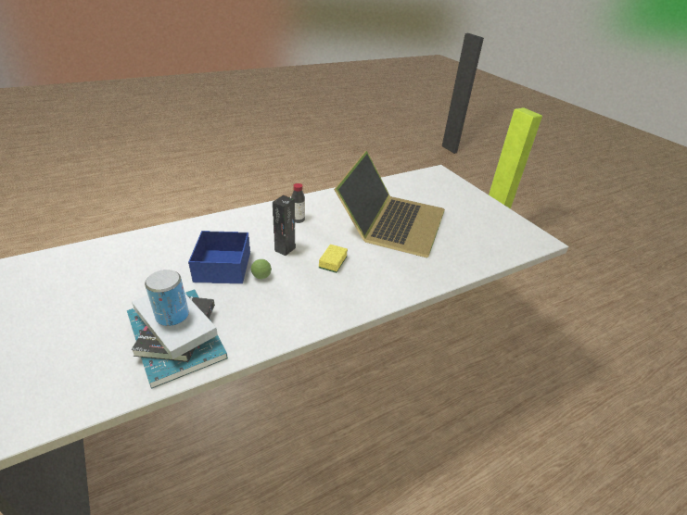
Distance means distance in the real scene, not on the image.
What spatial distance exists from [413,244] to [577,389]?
109.4 cm

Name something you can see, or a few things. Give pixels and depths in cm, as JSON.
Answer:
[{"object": "box", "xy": [284, 225], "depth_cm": 123.6}, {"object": "bin", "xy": [220, 252], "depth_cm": 129.6}, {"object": "laptop", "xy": [387, 212], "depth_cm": 151.5}, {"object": "ball", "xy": [260, 269], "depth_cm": 117.7}]

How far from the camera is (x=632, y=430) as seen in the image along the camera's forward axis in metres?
1.689

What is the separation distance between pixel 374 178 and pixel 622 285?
1769 mm

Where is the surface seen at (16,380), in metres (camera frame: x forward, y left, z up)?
(0.911, 0.695, -0.260)

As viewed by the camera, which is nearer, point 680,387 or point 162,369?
point 162,369

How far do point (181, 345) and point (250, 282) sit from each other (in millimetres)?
317

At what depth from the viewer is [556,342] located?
6.707 ft

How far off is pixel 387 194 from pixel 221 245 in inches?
25.24

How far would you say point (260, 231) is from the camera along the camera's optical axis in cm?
140.3

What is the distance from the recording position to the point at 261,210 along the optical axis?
1.503 meters

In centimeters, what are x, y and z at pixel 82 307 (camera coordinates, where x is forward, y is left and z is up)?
(108.8, 66.2, -12.7)

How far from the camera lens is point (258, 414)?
1656 mm

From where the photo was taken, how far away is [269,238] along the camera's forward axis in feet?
4.504

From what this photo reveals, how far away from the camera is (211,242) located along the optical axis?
4.207 feet

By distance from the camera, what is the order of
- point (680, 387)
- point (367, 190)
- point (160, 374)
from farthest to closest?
point (680, 387)
point (367, 190)
point (160, 374)

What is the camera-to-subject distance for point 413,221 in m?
1.476
